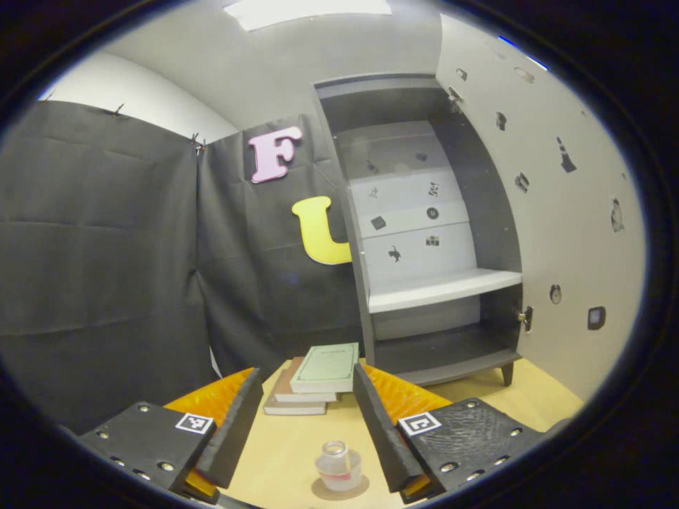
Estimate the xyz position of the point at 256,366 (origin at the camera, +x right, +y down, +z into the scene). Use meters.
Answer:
(-0.392, 0.638, 0.938)

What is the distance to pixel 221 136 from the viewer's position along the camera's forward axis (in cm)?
211.8

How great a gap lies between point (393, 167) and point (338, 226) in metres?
0.355

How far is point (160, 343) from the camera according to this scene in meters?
0.630

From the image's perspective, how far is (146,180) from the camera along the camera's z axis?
0.748 m

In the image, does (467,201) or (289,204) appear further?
(289,204)

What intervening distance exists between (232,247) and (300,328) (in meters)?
0.529

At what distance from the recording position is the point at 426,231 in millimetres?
700

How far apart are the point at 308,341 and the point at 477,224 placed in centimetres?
82.9

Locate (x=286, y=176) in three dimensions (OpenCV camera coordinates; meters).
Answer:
(-0.246, -0.434, 1.016)

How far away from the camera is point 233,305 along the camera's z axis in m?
0.957

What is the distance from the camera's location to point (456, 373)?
390 millimetres

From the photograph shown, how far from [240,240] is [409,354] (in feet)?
2.910

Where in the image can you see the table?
(535, 402)

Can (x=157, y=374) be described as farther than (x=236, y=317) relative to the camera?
No

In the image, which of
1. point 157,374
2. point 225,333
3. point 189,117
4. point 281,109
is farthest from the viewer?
point 281,109

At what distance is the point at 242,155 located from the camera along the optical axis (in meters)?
1.070

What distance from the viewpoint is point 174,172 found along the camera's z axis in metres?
0.940
